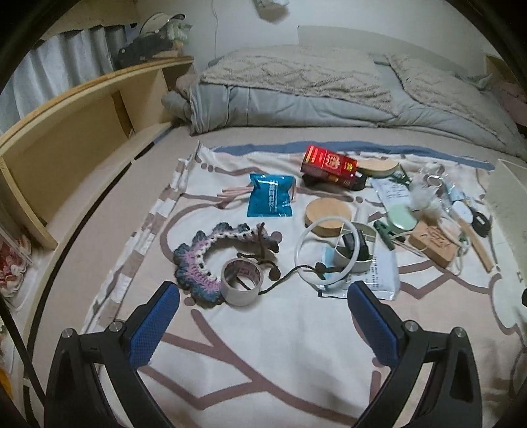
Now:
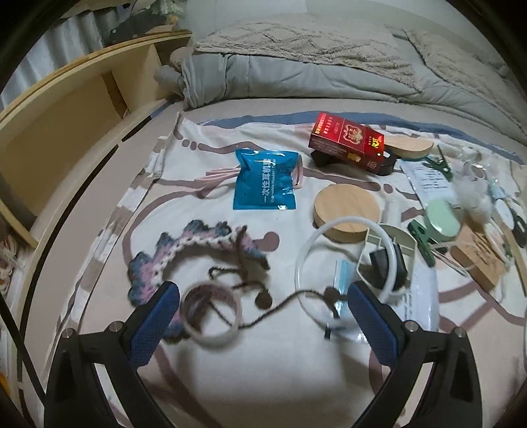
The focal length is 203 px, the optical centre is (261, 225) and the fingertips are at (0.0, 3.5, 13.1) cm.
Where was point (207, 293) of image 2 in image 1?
[237, 269]
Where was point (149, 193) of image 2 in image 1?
[177, 204]
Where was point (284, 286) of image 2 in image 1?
[287, 264]
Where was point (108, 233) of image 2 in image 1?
[147, 232]
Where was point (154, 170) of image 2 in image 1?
[178, 186]
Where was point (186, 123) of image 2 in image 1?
[204, 150]
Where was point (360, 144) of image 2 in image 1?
[337, 168]
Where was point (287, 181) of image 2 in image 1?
[285, 197]
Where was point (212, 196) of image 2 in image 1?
[230, 207]
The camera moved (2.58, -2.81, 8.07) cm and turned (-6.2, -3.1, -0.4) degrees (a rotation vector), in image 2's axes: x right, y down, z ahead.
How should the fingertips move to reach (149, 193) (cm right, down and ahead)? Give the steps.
Same point in image 1: (177, 204)
Lens distortion: too large to triangulate
Depth ~ 23.6 cm
Right of the camera ~ -14.8 cm
Down from the camera ~ -4.2 cm
From the fingertips = (right, down, depth) - fingertips = (-14.8, -4.2, 23.6) - (0.0, 3.5, 13.1) = (-14.8, -7.7, 10.5) cm
Is that point where the fingertips would close? no
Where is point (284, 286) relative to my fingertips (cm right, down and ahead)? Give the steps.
Same point in image 1: (287, 264)
Lens distortion: small
Corrected for the turn = (287, 264) rotated by (6.2, 3.1, 0.4) degrees = (298, 242)
Parallax in y = 242 - 286 = -44 px
Pixels from centre = 242 - 225 = 17 px
Depth = (focal length * move down - pixels from centre * move ahead) / parallax = (203 * (-2.81) - 17 * 8.07) / (-44) = (-570.43 - 137.19) / (-44) = -707.62 / (-44) = 16.1 cm
Right of the camera ~ 1.9 cm
Down from the camera ~ 5.0 cm
From the fingertips = (right, down, depth) - fingertips = (1.9, 5.0, 16.1) - (0.0, 3.5, 13.1) = (1.9, 1.5, 3.0) cm
Is that point where the fingertips would close? no
